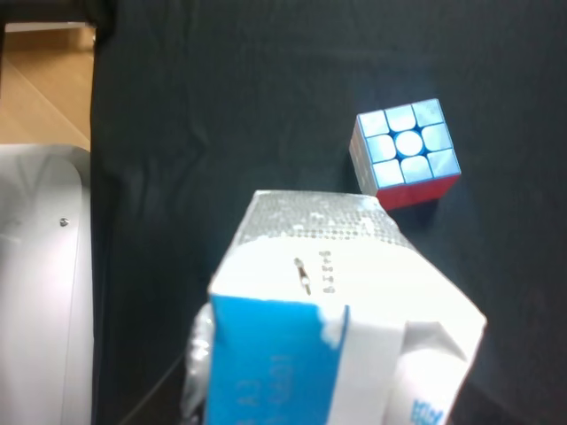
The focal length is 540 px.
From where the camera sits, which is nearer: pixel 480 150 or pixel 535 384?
pixel 535 384

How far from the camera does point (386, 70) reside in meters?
0.44

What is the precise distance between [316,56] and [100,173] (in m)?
0.20

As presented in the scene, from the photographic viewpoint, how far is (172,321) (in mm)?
386

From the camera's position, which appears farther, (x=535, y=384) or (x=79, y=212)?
(x=79, y=212)

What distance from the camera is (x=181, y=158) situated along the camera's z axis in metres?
0.42

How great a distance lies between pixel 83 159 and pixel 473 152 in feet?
1.14

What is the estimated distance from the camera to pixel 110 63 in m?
0.44

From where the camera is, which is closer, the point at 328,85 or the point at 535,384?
the point at 535,384

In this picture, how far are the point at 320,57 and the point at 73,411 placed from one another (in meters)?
0.34

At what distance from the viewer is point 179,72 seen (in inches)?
17.18

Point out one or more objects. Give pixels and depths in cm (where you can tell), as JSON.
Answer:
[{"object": "carton", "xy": [336, 327]}, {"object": "cube", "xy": [407, 153], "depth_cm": 34.8}]

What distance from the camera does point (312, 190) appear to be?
41.1 centimetres

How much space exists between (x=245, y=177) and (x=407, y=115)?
0.430 feet

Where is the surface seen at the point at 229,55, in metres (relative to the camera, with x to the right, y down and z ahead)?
(-0.045, -0.129, 0.441)

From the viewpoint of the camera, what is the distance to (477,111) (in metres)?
0.44

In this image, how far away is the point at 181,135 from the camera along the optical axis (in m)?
0.42

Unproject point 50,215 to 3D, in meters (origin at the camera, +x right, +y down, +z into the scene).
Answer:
(-0.210, 0.002, 0.485)
